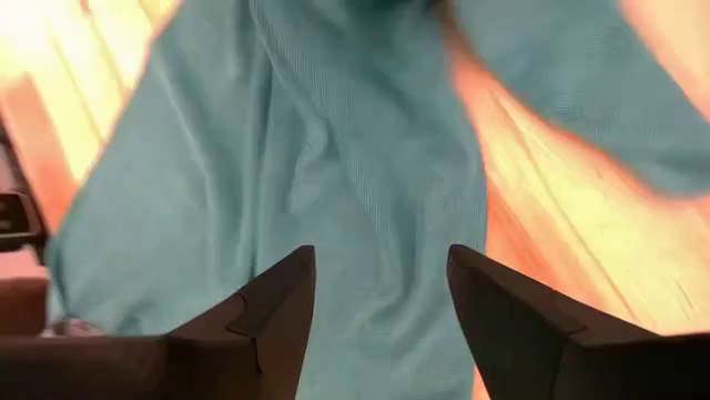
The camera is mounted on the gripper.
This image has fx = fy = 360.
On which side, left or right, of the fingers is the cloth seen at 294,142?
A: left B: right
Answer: A
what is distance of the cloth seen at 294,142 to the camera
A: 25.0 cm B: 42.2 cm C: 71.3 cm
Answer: A
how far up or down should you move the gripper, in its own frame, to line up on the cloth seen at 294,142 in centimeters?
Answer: Up: 0.6 cm
